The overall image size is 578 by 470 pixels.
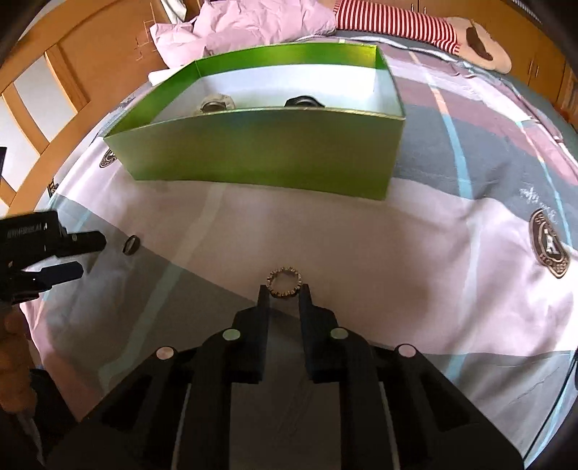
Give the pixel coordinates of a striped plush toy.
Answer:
[415,28]

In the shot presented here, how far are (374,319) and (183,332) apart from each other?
121 millimetres

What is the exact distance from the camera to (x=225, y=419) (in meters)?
0.043

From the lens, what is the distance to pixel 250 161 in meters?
0.157

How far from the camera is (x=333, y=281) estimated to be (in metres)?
0.132

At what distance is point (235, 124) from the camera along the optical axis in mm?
128

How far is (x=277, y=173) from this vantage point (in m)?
0.161

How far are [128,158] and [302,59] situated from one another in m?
0.247

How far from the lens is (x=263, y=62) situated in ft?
0.791

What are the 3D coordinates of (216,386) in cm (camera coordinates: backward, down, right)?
(-5.2, 4.4, -2.0)

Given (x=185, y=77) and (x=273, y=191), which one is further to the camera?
(x=185, y=77)

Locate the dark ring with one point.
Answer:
(130, 245)

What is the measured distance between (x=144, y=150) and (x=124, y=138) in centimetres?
2.8

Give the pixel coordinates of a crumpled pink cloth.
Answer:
(252, 21)

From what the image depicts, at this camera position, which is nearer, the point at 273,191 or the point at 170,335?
the point at 170,335

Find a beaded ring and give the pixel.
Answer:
(284,282)

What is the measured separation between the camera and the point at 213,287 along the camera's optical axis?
142 mm

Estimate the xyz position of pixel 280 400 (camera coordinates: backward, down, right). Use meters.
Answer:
(-0.100, 0.092, -0.003)

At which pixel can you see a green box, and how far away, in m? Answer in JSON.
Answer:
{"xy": [267, 152], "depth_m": 0.144}

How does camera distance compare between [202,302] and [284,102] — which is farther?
[284,102]

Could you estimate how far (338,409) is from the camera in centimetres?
9.3

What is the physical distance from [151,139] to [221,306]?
0.490ft
